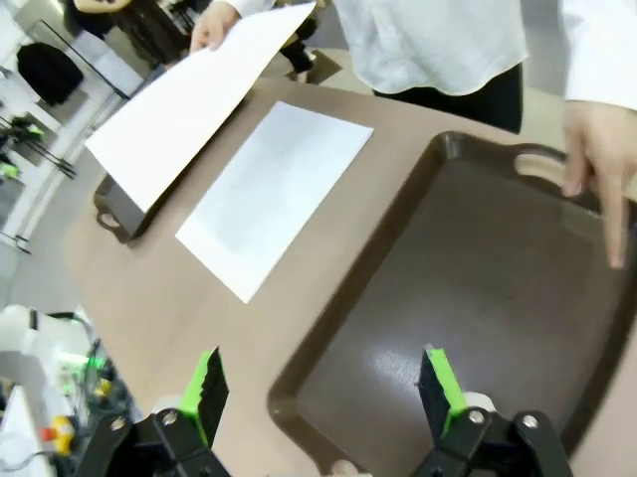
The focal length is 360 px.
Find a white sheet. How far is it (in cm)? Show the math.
Position in the image: (249, 218)
Edges: (210, 271), (324, 115)
Span in the image = sqrt((324 - 210)^2 + (271 - 115)^2) = 193 px
Physical span ≈ 29.7 cm
Depth = focal length * physical span / span in the image = 360 * 29.7 / 193 = 55.4 cm
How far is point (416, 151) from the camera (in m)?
0.446
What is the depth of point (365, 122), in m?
0.503
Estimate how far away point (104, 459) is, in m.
0.067
